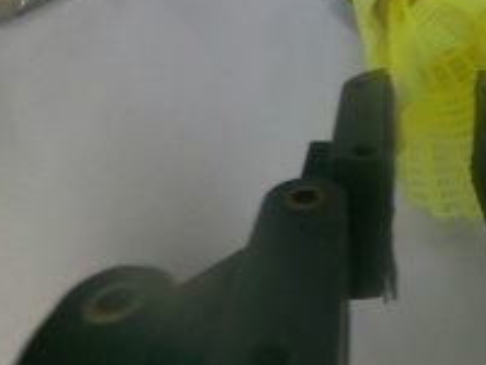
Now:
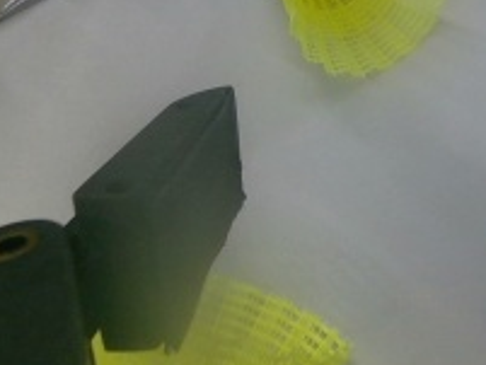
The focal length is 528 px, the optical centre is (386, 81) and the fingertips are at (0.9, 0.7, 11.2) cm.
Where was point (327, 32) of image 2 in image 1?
[437, 136]
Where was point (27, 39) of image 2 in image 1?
[47, 46]
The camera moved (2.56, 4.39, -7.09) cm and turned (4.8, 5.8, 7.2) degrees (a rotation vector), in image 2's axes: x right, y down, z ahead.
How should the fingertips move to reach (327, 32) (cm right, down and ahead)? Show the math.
Match in image 1: (437, 136)
Lens distortion: small
Without the rotation = (437, 136) rotated by (-4.8, -5.8, -7.2) degrees = (393, 177)
Disparity in y = 177 - 32 = 145 px
Pixels from centre = 177 - 81 = 96 px
Depth = (focal length * move down - pixels from centre * move ahead) / disparity = (528 * 4.39 - 96 * (-7.09)) / 145 = (2317.92 - (-680.64)) / 145 = 2998.56 / 145 = 20.7 cm
Right of the camera = (x - centre x) * depth / focal length = (327 - 386) * 20.7 / 528 = -2.3 cm
Down from the camera = (y - centre y) * depth / focal length = (32 - 81) * 20.7 / 528 = -1.9 cm
From the fingertips = (right, down, depth) - fingertips = (-2.3, -1.9, 20.7) - (0.9, 0.7, 11.2) = (-3.2, -2.6, 9.5) cm
If I closed now, would that point be between the fingertips? no
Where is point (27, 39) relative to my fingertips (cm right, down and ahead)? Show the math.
Match in image 1: (47, 46)
Lens distortion: small
Without the rotation = (47, 46) rotated by (-4.8, -5.8, -7.2) degrees = (-34, 139)
Disparity in y = 139 - 39 = 100 px
Pixels from centre = 139 - 81 = 58 px
Depth = (focal length * move down - pixels from centre * move ahead) / disparity = (528 * 4.39 - 58 * (-7.09)) / 100 = (2317.92 - (-411.22)) / 100 = 2729.14 / 100 = 27.3 cm
Right of the camera ≈ -18.8 cm
Down from the camera ≈ -2.2 cm
From the fingertips = (right, down, depth) - fingertips = (-18.8, -2.2, 27.3) - (0.9, 0.7, 11.2) = (-19.7, -2.9, 16.1) cm
If I closed now, would that point be between the fingertips? no
